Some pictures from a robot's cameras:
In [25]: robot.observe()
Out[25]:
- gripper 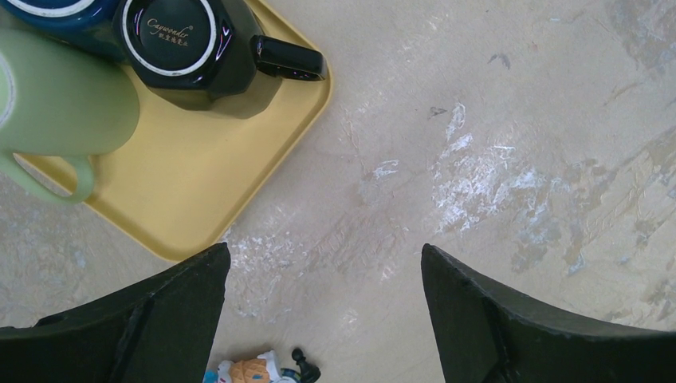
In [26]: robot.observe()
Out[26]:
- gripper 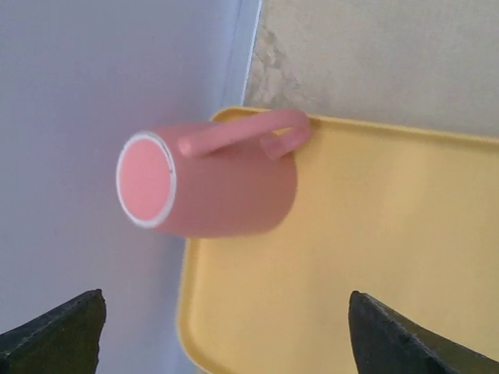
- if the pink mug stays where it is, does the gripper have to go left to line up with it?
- Yes.
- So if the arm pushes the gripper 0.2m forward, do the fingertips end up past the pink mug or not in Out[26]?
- Yes.
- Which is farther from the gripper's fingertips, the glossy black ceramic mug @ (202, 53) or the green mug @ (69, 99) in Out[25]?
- The green mug.
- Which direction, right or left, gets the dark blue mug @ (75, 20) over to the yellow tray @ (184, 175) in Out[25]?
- Right.
